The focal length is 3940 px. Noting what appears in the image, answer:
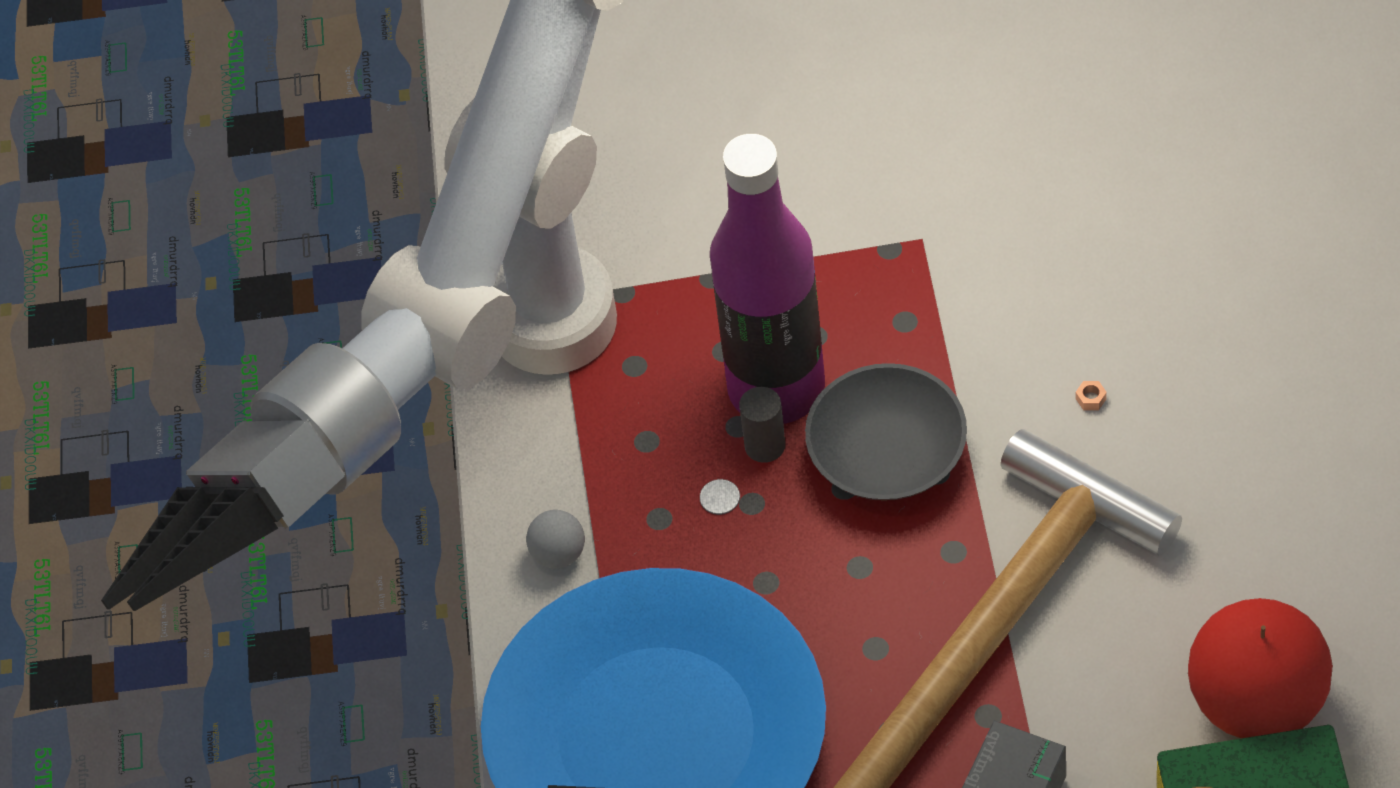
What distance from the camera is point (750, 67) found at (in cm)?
254.3

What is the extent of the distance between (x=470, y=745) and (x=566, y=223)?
1.03 metres

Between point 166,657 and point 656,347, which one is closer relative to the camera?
point 656,347

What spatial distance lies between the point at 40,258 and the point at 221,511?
149.6cm

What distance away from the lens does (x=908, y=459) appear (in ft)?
7.75

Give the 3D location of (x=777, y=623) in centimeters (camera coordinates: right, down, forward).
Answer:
(4.5, 13.3, 228.5)

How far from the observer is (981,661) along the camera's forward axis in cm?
226.6

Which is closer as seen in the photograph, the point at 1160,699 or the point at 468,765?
the point at 1160,699

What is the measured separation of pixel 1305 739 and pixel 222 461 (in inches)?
24.52

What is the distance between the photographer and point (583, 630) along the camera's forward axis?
2.30 metres

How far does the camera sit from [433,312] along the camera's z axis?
2.24m

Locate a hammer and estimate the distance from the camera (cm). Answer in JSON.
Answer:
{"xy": [1012, 592], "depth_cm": 228.0}

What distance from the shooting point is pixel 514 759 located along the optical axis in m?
2.25

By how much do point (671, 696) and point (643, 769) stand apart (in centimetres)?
5.0

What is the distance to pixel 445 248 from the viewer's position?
224.0 centimetres

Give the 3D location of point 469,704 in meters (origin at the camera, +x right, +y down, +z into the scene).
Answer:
(-0.193, 0.261, 3.309)

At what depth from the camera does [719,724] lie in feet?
7.45

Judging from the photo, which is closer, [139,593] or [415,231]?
[139,593]

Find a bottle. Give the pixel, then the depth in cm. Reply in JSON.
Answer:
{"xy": [765, 285], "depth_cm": 226.9}
